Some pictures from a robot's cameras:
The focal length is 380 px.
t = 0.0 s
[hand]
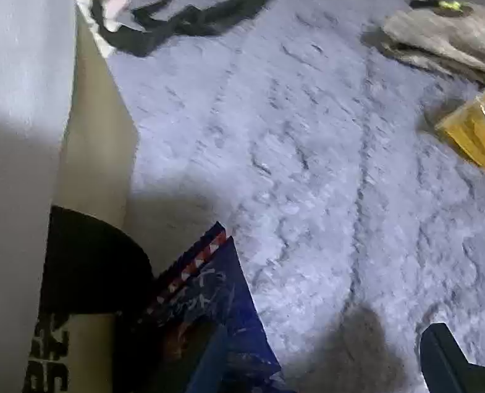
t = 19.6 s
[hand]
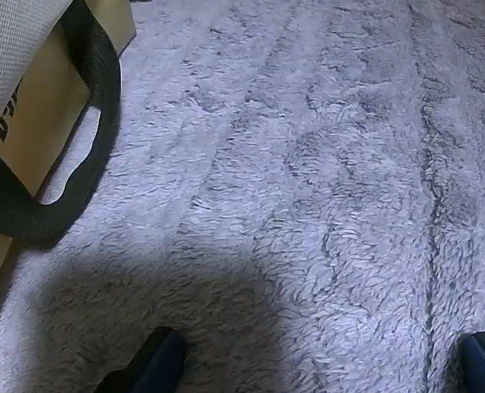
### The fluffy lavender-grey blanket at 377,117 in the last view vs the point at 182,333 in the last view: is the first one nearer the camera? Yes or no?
no

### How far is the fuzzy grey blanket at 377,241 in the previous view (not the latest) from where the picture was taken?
168 mm

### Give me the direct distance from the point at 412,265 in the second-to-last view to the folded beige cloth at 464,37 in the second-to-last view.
141 mm

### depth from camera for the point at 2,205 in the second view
120 mm

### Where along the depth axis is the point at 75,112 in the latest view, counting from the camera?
192 mm

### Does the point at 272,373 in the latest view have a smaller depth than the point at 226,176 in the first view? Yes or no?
yes

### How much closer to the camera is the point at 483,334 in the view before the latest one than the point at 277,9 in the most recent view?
139 mm

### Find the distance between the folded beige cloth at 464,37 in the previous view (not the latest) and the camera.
185 mm

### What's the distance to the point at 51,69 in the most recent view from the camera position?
164 mm

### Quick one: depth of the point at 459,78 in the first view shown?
209 mm

